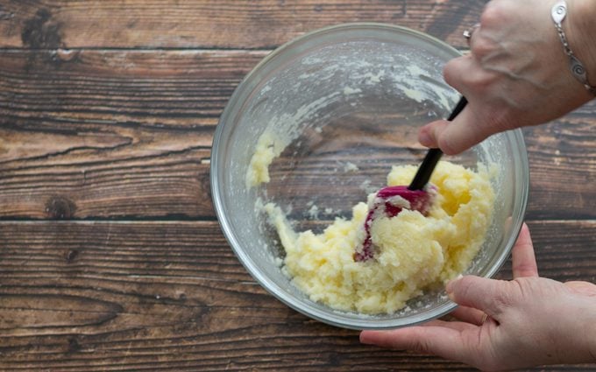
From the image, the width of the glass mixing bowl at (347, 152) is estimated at 0.250 metres.
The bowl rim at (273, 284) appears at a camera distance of 0.631 metres.
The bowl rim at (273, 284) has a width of 0.230 metres.
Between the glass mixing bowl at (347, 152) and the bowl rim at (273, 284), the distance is 0.153 metres.
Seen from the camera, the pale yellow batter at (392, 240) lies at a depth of 0.648 metres.
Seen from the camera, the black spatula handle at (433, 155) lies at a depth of 0.625 metres.
